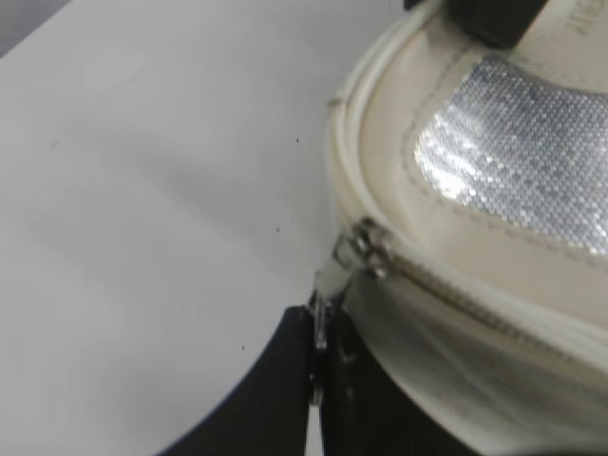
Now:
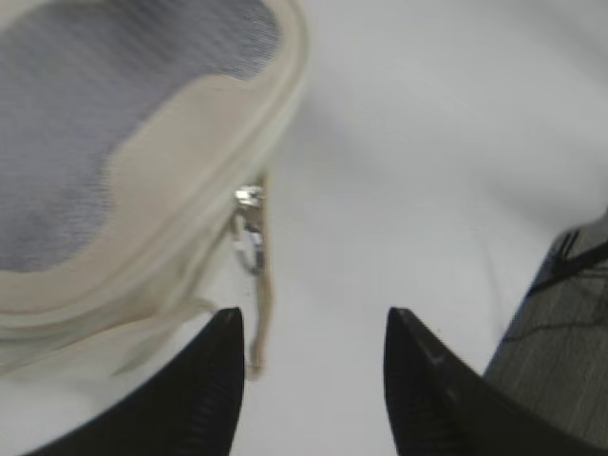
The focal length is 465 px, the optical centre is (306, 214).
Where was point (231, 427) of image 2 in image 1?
on the gripper
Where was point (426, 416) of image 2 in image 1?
on the gripper
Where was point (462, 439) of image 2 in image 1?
on the gripper
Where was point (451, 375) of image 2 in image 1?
on the gripper
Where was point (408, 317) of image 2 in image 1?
on the gripper
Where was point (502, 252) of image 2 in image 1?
out of view
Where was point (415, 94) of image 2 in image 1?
out of view
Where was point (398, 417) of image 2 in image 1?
on the gripper
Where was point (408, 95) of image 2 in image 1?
out of view
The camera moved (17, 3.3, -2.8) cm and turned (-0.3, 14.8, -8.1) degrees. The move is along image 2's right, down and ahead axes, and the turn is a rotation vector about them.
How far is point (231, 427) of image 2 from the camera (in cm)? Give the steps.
In image 1: it moves with the camera, so can't triangulate
Depth ≈ 10.4 cm
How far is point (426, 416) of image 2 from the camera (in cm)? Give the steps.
In image 1: it moves with the camera, so can't triangulate
Depth ≈ 8.5 cm
